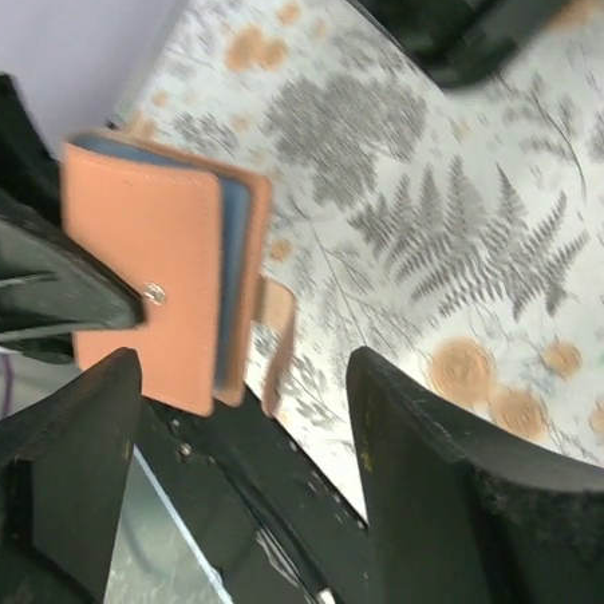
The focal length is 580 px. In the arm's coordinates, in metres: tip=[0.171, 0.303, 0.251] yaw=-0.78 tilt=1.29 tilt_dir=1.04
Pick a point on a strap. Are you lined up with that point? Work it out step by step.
Strap: pixel (276, 296)
Spot straight below the gripper: (533, 423)
Gap right in the picture ≈ -0.035 m
Gap up in the picture ≈ 0.038 m
Picture right, in the arm's axes = (cos(yaw), sin(yaw)) = (cos(-0.78), sin(-0.78)) = (0.711, -0.703)
Picture up, in the arm's axes = (-sin(yaw), cos(yaw)) = (0.703, 0.711)
Move = gap right × picture right + gap up × picture up = -0.035 × (0.711, -0.703) + 0.038 × (0.703, 0.711) = (0.002, 0.052) m
Goal = tip + move = (0.171, 0.303) + (0.002, 0.052) = (0.173, 0.355) m
Length of the move = √(0.002² + 0.052²) = 0.052 m
Lined up (within 0.02 m)? 0.052 ≥ 0.02, so no
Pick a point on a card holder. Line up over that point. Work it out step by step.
Card holder: pixel (166, 212)
Spot straight below the gripper: (533, 423)
Gap right in the picture ≈ -0.039 m
Gap up in the picture ≈ 0.057 m
Picture right, in the arm's axes = (cos(yaw), sin(yaw)) = (cos(-0.78), sin(-0.78)) = (0.711, -0.703)
Picture up, in the arm's axes = (-sin(yaw), cos(yaw)) = (0.703, 0.711)
Move = gap right × picture right + gap up × picture up = -0.039 × (0.711, -0.703) + 0.057 × (0.703, 0.711) = (0.012, 0.068) m
Goal = tip + move = (0.171, 0.303) + (0.012, 0.068) = (0.183, 0.371) m
Length of the move = √(0.012² + 0.068²) = 0.069 m
Lined up before moving (within 0.02 m)? 0.069 ≥ 0.02, so no
